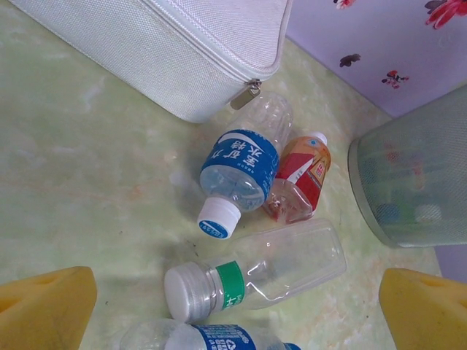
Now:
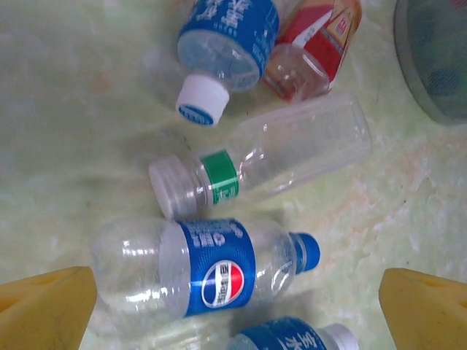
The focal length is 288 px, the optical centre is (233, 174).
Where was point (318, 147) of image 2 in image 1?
[306, 264]
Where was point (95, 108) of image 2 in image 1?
[127, 213]
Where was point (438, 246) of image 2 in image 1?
out of view
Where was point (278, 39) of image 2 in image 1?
[276, 175]
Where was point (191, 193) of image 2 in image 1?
[207, 298]
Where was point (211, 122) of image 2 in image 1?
[225, 236]
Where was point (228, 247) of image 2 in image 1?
out of view
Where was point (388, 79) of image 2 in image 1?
[347, 206]
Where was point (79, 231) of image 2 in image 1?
[94, 331]
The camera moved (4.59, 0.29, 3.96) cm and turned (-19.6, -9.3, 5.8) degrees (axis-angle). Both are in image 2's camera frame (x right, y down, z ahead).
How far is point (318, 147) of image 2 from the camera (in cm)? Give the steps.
In image 1: (306, 264)
Lens distortion: small
With the camera's turn undone = (306, 264) rotated by (19.6, 9.3, -5.8) degrees = (358, 155)
Shift in x = 358 − 318 = 40 px
Pixels from centre = 358 − 233 = 125 px
Depth = (focal length × move right − pixels from centre × move ahead) ÷ shift = (288 × 4.59 − 125 × 3.96) ÷ 40 = (1321.92 − 495) ÷ 40 = 826.92 ÷ 40 = 20.7 cm
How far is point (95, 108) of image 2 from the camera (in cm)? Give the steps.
In image 1: (127, 213)
Lens distortion: small
With the camera's turn undone = (127, 213) rotated by (19.6, 9.3, -5.8) degrees = (177, 122)
Shift in x = 177 − 95 = 82 px
Pixels from centre = 177 − 233 = -56 px
Depth = (focal length × move right − pixels from centre × move ahead) ÷ shift = (288 × 4.59 − (-56) × 3.96) ÷ 82 = (1321.92 − (-221.76)) ÷ 82 = 1543.68 ÷ 82 = 18.8 cm
